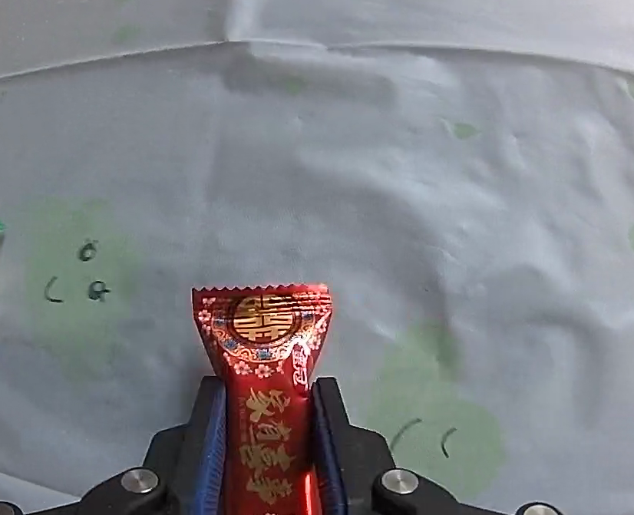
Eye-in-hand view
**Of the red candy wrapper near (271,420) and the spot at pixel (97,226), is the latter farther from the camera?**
yes

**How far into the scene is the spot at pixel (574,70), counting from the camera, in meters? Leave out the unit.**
0.157

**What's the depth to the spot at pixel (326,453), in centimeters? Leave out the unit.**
9.1

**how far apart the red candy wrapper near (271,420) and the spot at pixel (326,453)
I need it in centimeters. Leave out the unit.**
2.0

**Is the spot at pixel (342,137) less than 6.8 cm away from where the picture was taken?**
no

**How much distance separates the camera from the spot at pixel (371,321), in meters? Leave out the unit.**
0.138

